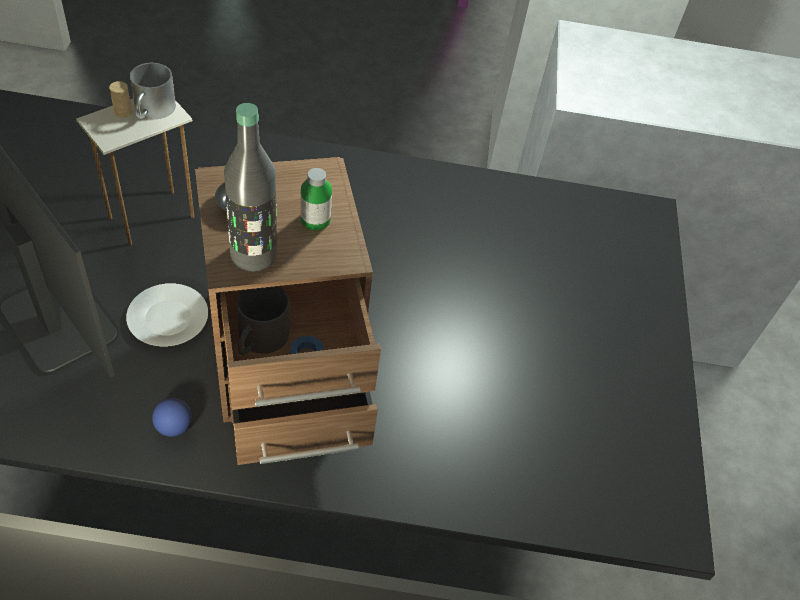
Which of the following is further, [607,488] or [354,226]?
[607,488]

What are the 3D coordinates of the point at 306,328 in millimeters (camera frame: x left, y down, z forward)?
(163, 50, 1520)

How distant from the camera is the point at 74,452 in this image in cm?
163.6

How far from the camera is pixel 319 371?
1.374 m

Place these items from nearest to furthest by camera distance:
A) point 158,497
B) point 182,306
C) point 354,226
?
point 354,226 → point 182,306 → point 158,497

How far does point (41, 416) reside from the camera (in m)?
1.676

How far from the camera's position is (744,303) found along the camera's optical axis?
2.658 metres

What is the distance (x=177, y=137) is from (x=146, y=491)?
98.1cm

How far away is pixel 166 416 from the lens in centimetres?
162.5

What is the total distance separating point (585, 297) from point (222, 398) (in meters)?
0.862

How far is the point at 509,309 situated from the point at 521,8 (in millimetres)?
1468

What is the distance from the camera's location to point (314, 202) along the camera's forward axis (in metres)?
1.436

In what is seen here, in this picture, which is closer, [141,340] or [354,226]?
[354,226]

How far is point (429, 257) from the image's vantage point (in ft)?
6.662

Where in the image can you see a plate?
[167, 314]

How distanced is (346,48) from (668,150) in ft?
6.345

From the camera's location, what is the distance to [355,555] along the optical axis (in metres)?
2.376

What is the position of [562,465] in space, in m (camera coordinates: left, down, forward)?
(-0.320, 0.326, 1.722)
